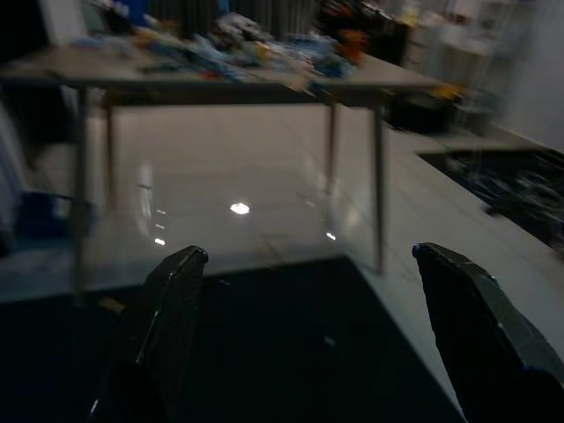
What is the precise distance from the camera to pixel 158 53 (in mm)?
1121

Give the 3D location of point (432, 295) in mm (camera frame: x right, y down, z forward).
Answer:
(41, 24, 100)

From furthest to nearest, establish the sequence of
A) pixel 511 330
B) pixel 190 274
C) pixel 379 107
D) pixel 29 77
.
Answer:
pixel 379 107 > pixel 29 77 > pixel 190 274 > pixel 511 330

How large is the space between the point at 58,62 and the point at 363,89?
81.4 cm

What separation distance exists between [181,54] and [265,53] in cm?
24.2

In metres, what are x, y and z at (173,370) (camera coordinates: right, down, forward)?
(-0.025, 0.036, 0.079)

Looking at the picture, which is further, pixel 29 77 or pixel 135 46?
pixel 135 46

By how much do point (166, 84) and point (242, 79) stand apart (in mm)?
182

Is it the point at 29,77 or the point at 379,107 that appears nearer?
the point at 29,77

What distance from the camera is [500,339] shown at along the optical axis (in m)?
0.071

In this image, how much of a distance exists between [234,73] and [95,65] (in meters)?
0.372

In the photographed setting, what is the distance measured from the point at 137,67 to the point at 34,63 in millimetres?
263

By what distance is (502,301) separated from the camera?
0.253 feet

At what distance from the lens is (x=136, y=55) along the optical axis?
3.533 feet

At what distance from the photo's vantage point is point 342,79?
948mm

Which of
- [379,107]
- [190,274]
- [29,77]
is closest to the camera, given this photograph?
[190,274]

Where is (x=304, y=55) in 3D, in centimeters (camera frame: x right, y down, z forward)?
(5.8, -47.1, 109.7)

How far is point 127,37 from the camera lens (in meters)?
1.217

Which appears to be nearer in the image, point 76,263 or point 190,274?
point 190,274

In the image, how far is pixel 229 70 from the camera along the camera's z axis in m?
0.952

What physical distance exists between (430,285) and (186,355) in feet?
0.224

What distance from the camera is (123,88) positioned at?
0.851m

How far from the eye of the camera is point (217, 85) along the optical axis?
34.47 inches
